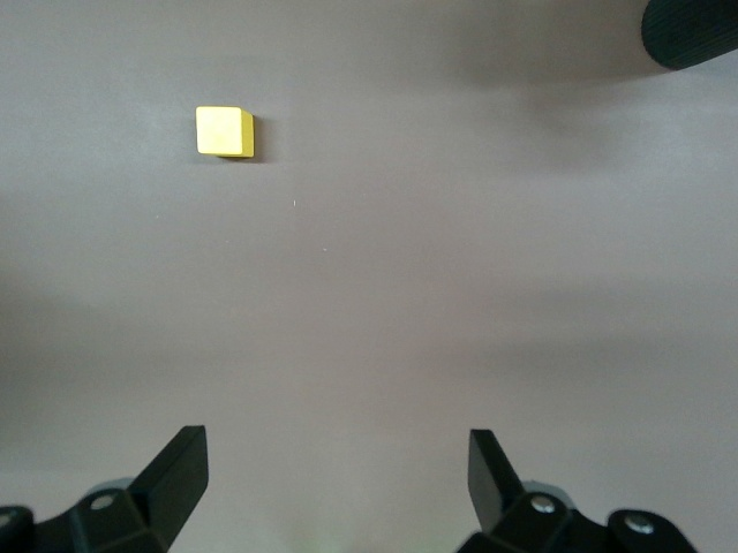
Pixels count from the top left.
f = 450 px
Q1. In this picture, how far from the camera is the spot at (708, 383)?
A1. 58.2 cm

Q2. What's the depth to the spot at (424, 32)?
A2. 50.7 cm

Q3. The spot at (473, 81) is how far from the spot at (424, 32)?
A3. 7.8 cm

Q4. Straight-line distance, the spot at (708, 383) to the spot at (51, 449)?
A4. 89.8 cm

Q5. In this image, is the spot at (473, 81) over 90 cm away from the camera?
A5. no

